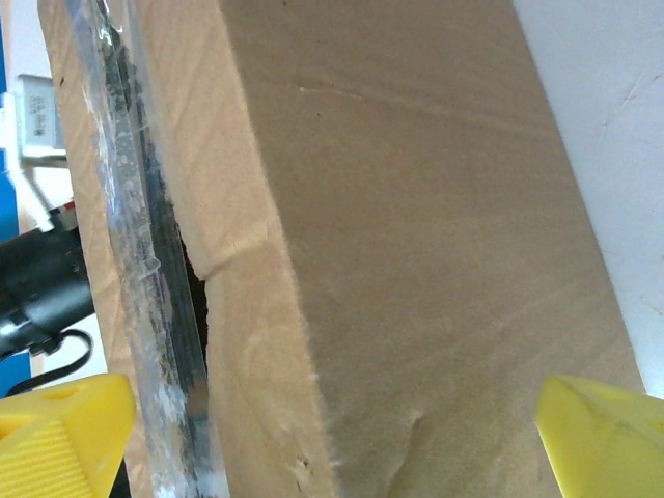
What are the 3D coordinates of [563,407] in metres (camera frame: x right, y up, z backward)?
(0.049, -0.033, -0.085)

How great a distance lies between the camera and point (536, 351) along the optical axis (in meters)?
0.119

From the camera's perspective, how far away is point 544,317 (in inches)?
4.98

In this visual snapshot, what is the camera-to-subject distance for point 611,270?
17.2cm

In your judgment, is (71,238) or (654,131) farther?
(71,238)

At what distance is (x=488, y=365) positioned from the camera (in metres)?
0.101

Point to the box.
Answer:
[415,208]

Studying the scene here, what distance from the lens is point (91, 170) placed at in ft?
0.442

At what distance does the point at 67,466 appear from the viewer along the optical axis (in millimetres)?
74

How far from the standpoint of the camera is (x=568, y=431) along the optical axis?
0.084 m

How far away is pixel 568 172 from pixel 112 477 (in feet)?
0.622

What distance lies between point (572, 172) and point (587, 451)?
0.437 feet

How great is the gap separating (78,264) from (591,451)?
22.9 centimetres

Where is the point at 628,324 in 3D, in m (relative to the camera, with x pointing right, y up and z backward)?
(0.125, -0.032, -0.169)

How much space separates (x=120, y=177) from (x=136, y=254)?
2.3cm

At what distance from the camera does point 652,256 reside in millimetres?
161

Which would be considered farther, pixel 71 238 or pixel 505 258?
pixel 71 238

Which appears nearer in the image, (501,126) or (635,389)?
(501,126)
